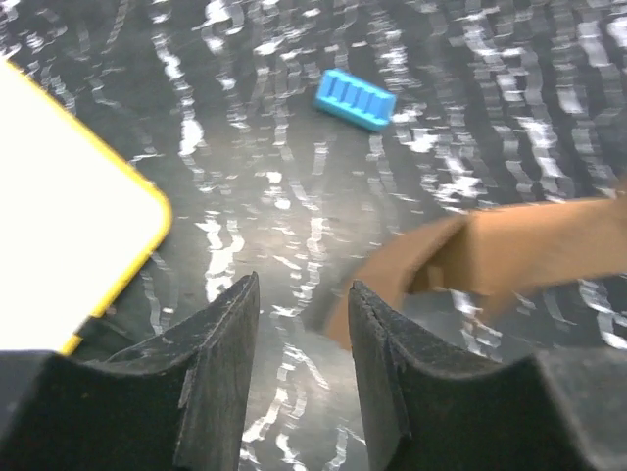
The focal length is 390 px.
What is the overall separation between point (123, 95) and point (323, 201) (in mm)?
168

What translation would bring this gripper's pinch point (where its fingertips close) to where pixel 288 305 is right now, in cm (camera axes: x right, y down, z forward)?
(-1.1, 3.1, 13.4)

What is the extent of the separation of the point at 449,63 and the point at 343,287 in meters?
0.237

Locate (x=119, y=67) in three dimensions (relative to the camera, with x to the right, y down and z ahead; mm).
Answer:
(-139, -127, 283)

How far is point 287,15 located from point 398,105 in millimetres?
122

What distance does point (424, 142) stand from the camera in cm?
33.6

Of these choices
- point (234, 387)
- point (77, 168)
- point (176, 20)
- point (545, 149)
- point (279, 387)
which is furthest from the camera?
point (545, 149)

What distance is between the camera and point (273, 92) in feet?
1.015

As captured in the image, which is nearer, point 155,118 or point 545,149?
point 155,118

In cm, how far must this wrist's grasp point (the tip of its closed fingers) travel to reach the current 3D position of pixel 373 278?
12.0

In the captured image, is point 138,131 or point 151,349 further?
point 138,131

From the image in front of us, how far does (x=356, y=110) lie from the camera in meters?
0.309

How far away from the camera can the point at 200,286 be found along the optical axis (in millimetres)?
270

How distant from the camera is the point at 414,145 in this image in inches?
13.10

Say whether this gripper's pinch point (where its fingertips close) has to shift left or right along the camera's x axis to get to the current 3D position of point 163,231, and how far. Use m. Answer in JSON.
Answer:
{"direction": "left", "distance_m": 0.091}

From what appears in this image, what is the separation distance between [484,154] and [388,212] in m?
0.116

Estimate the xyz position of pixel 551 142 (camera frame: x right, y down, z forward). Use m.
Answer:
(0.239, -0.093, 0.372)

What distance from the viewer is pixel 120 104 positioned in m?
0.278

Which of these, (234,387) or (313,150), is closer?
(234,387)

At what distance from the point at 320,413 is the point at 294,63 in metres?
0.275

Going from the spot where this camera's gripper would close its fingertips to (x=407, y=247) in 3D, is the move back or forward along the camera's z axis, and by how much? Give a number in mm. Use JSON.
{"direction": "forward", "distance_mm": 109}

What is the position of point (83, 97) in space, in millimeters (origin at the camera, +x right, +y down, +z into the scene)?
(-160, -101, 273)

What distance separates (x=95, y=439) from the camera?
0.041 meters

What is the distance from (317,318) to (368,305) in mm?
181

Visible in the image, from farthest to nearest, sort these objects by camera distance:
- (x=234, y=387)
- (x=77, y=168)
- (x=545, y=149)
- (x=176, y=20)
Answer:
(x=545, y=149) → (x=176, y=20) → (x=77, y=168) → (x=234, y=387)

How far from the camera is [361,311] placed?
10.8 centimetres

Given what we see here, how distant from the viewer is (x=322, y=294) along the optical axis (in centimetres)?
29.1
